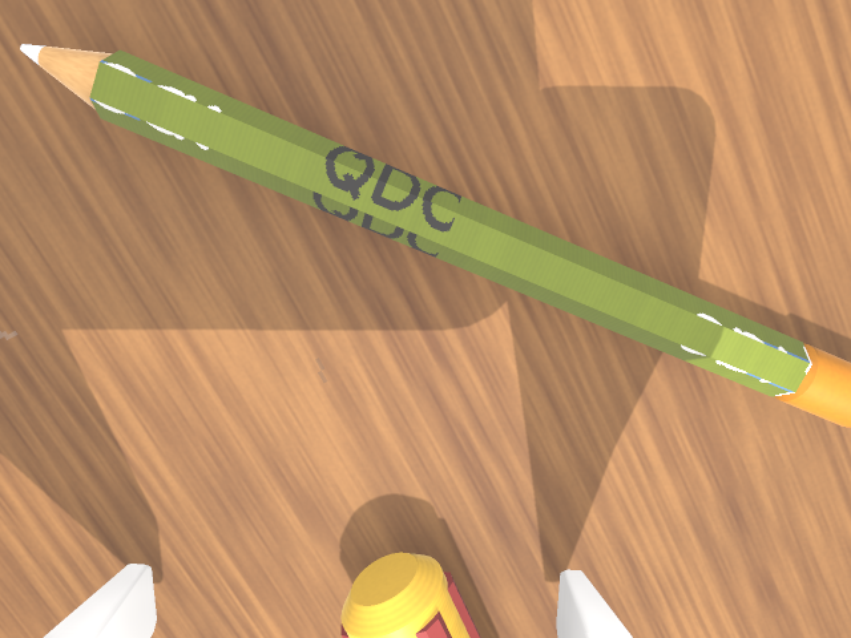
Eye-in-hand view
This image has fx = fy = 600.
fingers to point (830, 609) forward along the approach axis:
8 millimeters
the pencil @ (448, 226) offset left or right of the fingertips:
Right by 14 millimeters
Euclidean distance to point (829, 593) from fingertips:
84 millimeters
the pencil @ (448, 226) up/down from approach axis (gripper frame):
Up by 60 millimeters
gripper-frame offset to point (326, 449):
Left by 5 millimeters, up by 23 millimeters, forward by 7 millimeters
